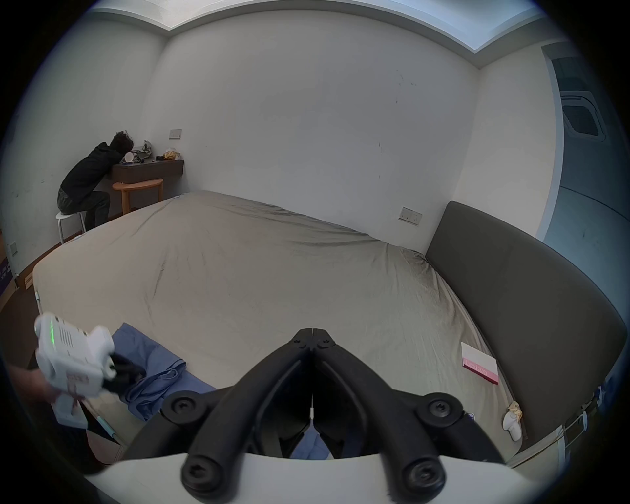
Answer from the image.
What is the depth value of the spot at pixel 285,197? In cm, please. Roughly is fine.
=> 136 centimetres
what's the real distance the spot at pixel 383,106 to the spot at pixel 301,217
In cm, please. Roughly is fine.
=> 102 centimetres
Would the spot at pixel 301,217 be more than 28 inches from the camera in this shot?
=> yes
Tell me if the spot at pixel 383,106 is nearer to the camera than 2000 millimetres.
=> yes
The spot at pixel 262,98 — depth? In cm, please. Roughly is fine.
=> 104 centimetres
